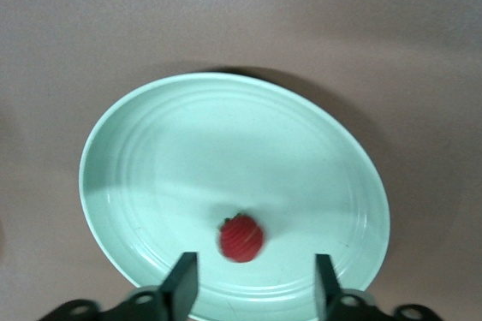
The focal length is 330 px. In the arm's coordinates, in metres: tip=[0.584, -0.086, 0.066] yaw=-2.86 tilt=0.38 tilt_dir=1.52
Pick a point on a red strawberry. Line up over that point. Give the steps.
Red strawberry: pixel (242, 234)
Going straight down, the gripper lands at: (273, 206)
Gap right in the image ~ -0.021 m
Gap up in the image ~ -0.017 m
Image right, in the arm's axes = (cos(yaw), sin(yaw)) = (cos(-2.86), sin(-2.86)) = (-0.961, -0.278)
Image up, in the arm's axes = (-sin(yaw), cos(yaw)) = (0.278, -0.961)
Move = gap right * image right + gap up * image up = -0.021 * (-0.961, -0.278) + (-0.017) * (0.278, -0.961) = (0.015, 0.022) m
Target = tip + move = (0.584, -0.086) + (0.015, 0.022) = (0.599, -0.064) m
Distance to move = sqrt(0.015**2 + 0.022**2) = 0.027 m
Lined up already (within 0.02 m)? 0.027 >= 0.02, so no
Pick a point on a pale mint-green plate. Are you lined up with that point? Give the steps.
Pale mint-green plate: pixel (194, 149)
Going straight down, the gripper lands at: (273, 206)
Gap right in the image ~ -0.051 m
Gap up in the image ~ 0.040 m
Image right, in the arm's axes = (cos(yaw), sin(yaw)) = (cos(-2.86), sin(-2.86)) = (-0.961, -0.278)
Image up, in the arm's axes = (-sin(yaw), cos(yaw)) = (0.278, -0.961)
Move = gap right * image right + gap up * image up = -0.051 * (-0.961, -0.278) + 0.040 * (0.278, -0.961) = (0.060, -0.024) m
Target = tip + move = (0.584, -0.086) + (0.060, -0.024) = (0.644, -0.110) m
Distance to move = sqrt(0.060**2 + (-0.024)**2) = 0.065 m
Lined up (within 0.02 m)? 0.065 >= 0.02, so no
